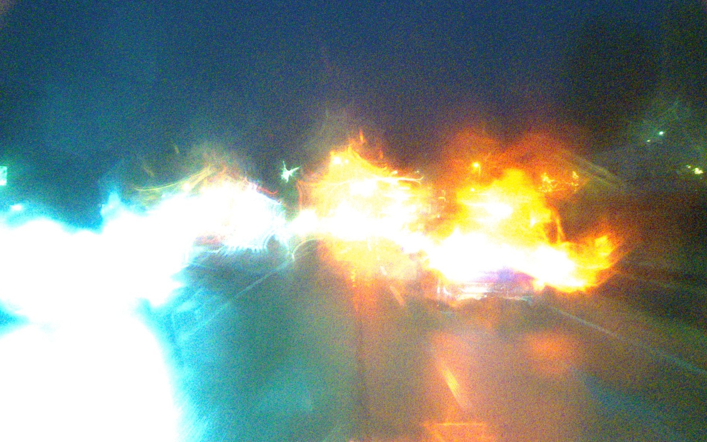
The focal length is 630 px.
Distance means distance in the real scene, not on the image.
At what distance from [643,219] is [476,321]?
1707 cm

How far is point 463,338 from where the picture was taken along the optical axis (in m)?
8.47

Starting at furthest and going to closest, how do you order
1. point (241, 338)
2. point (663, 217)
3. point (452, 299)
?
point (663, 217), point (452, 299), point (241, 338)

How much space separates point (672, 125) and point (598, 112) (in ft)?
4.31

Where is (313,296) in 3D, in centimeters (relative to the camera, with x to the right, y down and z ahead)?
(-75, 134, 1170)

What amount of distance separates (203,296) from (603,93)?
8.45 metres

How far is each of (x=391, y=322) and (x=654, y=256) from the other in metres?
17.3

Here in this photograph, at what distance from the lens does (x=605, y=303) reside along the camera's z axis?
10.5 m

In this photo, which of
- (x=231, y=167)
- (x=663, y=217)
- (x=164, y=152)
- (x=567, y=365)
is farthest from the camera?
(x=231, y=167)

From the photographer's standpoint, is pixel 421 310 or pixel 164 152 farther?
pixel 164 152

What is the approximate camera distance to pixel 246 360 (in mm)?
6930

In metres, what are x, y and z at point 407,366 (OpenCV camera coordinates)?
(0.57, 1.47, 6.61)

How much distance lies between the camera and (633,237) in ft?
78.3

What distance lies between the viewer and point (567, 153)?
27001 millimetres

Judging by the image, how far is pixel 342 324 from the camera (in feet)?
29.2

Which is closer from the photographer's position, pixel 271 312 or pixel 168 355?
pixel 168 355

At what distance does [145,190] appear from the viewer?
68.2 meters

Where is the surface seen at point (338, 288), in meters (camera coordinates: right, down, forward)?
(-0.31, 1.39, 13.47)

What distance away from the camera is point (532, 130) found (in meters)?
27.3

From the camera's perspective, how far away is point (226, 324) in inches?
353

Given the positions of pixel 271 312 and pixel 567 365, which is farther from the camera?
pixel 271 312

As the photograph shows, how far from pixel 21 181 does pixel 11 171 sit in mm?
1437

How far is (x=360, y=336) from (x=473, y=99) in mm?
21229
